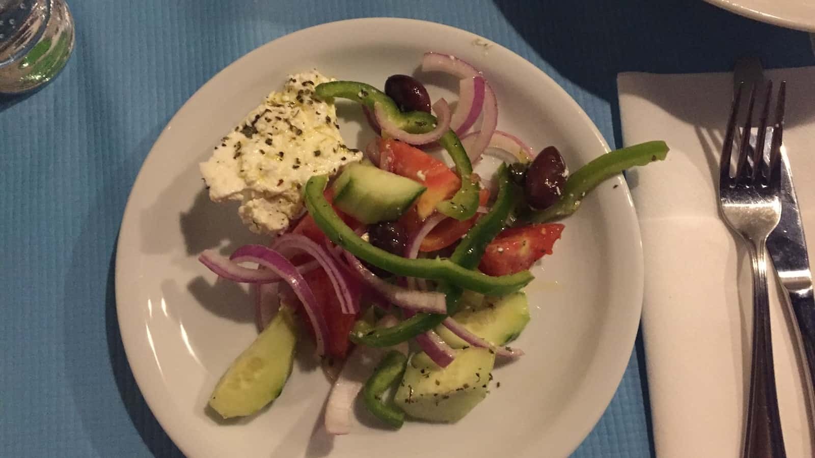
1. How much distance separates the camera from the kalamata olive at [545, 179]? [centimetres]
32.5 cm.
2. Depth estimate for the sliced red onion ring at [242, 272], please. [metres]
0.322 m.
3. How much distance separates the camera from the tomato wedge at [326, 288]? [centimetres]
32.0 cm.
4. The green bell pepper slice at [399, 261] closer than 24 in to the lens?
Yes.
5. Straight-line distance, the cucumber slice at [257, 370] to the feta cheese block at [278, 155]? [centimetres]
9.0 cm.
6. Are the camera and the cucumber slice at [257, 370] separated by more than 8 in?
Yes.
